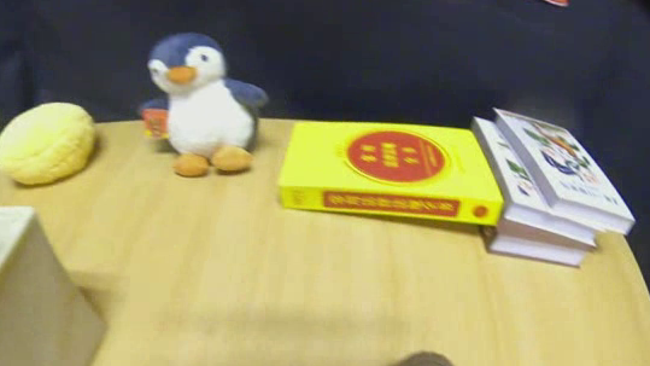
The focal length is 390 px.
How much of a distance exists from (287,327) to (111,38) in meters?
0.731

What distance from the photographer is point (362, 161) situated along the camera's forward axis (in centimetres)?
49.8

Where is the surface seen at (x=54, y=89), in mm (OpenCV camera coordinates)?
(-618, -313, 802)

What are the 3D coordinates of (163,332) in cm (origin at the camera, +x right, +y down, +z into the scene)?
(-14.9, 16.0, 32.3)

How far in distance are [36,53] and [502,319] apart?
106.0 cm

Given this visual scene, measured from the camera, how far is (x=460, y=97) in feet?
2.220

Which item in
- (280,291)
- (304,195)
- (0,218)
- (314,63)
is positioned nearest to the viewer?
(0,218)

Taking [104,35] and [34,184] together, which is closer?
[34,184]

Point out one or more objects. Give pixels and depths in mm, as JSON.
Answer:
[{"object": "yellow ball", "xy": [46, 144], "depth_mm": 474}, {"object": "table", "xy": [241, 323], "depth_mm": 344}, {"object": "penguin", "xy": [201, 105], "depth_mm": 507}]

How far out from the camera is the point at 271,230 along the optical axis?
17.90 inches

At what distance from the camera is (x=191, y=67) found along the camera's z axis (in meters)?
0.471

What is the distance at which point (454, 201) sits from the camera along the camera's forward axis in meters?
0.439

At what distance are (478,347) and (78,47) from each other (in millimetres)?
932

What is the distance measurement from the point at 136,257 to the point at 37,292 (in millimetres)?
191

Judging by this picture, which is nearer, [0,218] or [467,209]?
[0,218]

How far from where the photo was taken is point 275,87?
72.9 centimetres

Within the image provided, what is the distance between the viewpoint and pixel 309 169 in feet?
1.600

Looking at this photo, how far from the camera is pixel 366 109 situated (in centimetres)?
72.8
